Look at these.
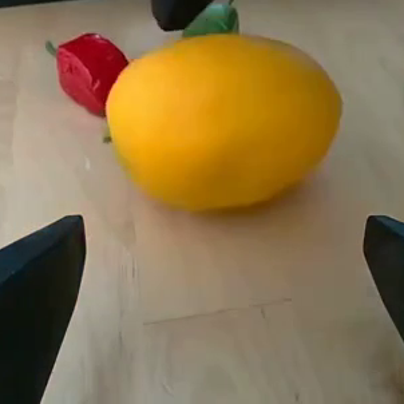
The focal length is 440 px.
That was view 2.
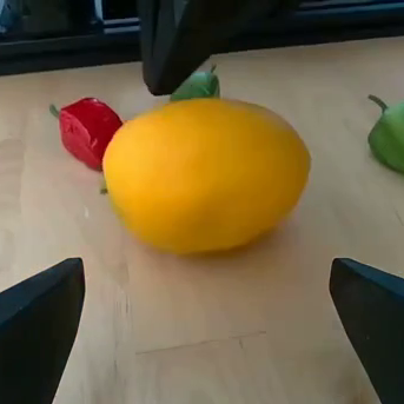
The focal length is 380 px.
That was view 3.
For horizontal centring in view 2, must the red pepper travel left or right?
right
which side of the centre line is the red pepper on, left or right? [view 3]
left
